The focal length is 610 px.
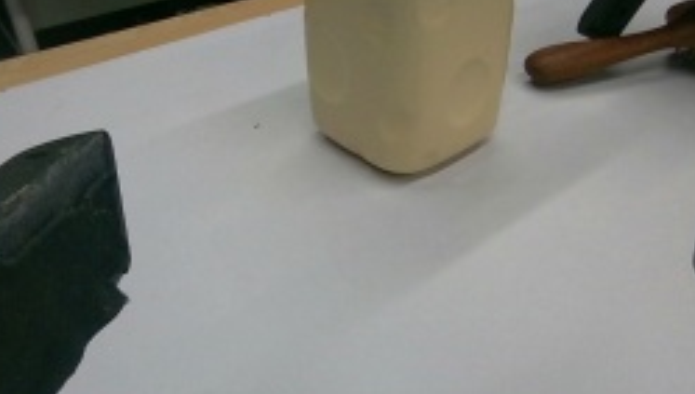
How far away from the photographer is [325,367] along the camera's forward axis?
21.4cm

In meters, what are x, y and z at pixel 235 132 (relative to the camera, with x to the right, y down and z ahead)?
(-0.062, -0.036, 0.343)

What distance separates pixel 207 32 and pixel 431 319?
12.85 inches

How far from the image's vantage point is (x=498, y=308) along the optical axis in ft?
0.766

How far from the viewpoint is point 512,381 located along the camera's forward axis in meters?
0.206

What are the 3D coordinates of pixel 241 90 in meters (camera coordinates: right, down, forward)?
(-0.067, -0.067, 0.385)

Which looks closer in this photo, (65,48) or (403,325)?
(403,325)

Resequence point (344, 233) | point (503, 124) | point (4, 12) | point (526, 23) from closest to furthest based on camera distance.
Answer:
point (344, 233) < point (503, 124) < point (526, 23) < point (4, 12)

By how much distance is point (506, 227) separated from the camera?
272mm

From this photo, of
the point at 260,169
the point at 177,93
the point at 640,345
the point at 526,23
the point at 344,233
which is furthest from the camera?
the point at 526,23

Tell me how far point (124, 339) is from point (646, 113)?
1.003 feet

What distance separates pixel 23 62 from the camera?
0.462 metres

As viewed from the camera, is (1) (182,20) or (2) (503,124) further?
(1) (182,20)

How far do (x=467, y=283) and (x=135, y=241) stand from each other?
0.144 m

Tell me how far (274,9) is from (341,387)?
41.7 centimetres

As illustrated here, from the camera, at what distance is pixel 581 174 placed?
0.303 meters

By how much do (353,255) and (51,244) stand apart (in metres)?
0.189

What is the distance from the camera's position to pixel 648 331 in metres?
0.222

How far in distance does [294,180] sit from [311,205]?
0.076 ft

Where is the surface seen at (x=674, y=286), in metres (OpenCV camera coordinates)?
(0.132, 0.036, 0.240)

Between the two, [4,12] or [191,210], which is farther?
[4,12]

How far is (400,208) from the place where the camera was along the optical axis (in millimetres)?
285

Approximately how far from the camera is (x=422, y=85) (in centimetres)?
26.5
